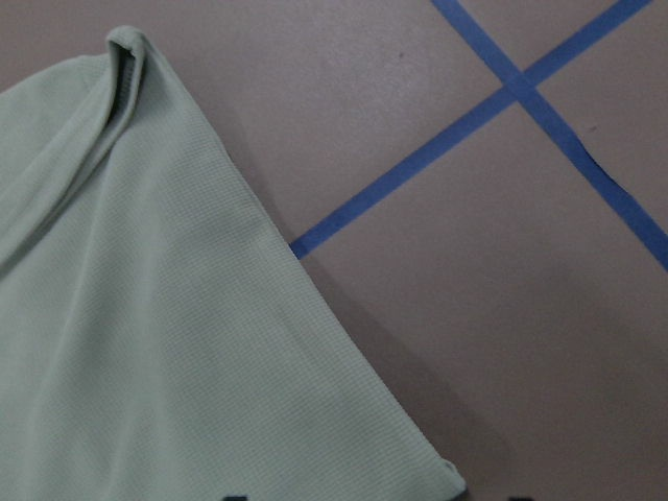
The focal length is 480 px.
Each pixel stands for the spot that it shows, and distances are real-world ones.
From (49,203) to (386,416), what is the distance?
23.1 cm

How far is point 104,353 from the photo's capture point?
0.262m

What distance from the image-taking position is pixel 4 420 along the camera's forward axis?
0.273 meters

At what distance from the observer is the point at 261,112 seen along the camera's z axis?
0.266 meters

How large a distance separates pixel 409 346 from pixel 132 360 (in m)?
0.146

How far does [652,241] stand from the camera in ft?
0.691

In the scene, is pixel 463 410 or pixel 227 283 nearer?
pixel 463 410

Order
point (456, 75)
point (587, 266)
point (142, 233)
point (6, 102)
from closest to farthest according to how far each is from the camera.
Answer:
point (587, 266)
point (456, 75)
point (142, 233)
point (6, 102)

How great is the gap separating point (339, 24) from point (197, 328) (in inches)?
7.05

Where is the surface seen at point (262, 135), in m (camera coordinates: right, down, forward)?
(-0.040, -0.062, 0.264)

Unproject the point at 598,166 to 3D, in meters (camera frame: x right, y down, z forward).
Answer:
(0.120, -0.038, 0.221)

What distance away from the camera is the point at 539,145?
0.228 meters

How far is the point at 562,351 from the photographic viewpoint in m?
0.213

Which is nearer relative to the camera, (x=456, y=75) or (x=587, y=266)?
(x=587, y=266)

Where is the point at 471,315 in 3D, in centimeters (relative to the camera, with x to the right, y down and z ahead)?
(6.3, 3.1, 22.4)

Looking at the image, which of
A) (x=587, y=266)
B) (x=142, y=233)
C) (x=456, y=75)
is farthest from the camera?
(x=142, y=233)

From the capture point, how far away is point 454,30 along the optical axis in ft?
0.809

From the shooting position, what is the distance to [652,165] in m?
0.215

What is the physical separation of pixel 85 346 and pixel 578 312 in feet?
0.828

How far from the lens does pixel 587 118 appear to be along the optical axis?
0.737ft

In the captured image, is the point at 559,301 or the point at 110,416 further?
the point at 110,416

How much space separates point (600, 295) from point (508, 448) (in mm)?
78

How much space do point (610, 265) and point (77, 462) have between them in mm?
283
